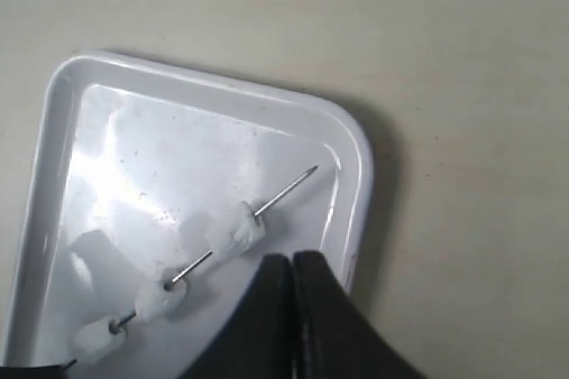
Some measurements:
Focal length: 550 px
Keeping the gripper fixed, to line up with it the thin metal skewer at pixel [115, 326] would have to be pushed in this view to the right.
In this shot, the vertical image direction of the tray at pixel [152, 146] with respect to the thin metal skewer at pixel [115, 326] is up.
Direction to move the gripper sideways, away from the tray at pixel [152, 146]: right.
